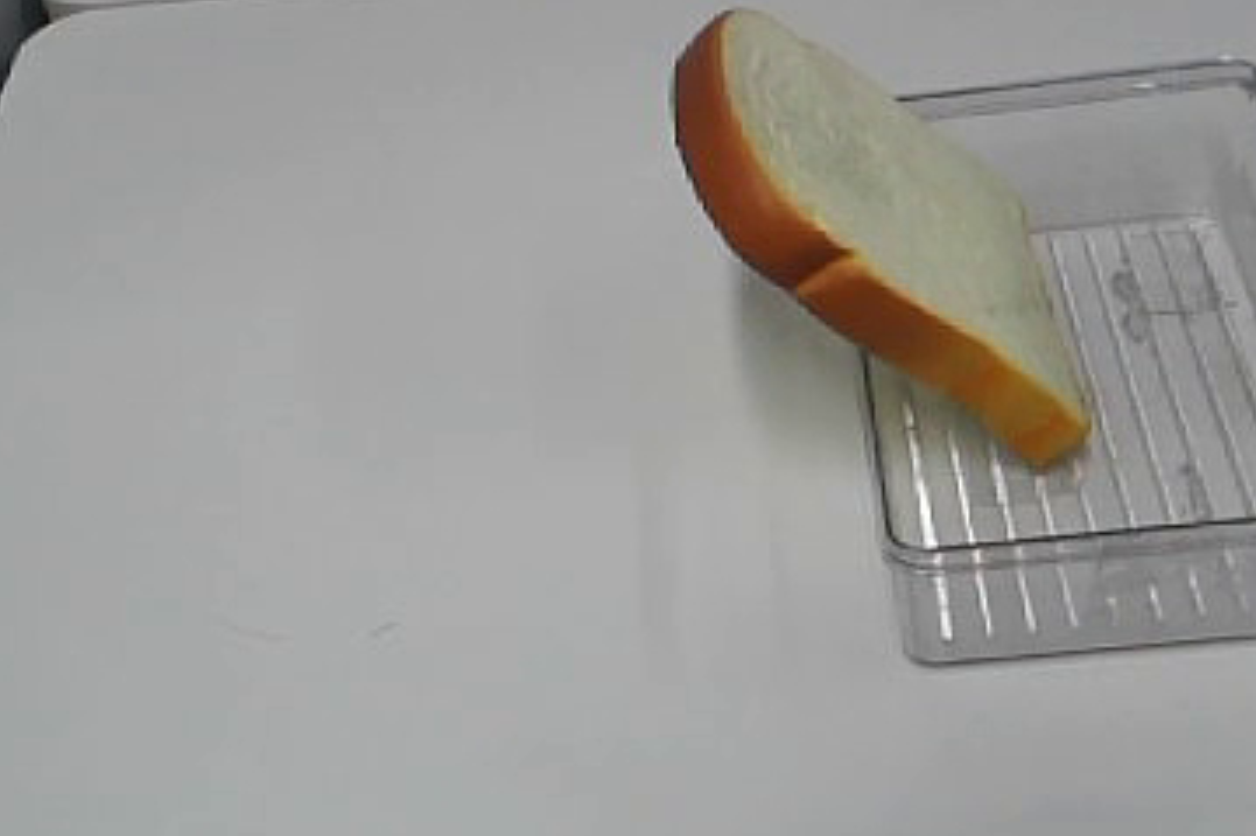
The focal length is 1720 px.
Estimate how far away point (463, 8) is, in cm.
67.1
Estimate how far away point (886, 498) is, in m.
0.429
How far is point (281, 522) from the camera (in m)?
0.501
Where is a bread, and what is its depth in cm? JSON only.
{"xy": [830, 187], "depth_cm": 44.2}
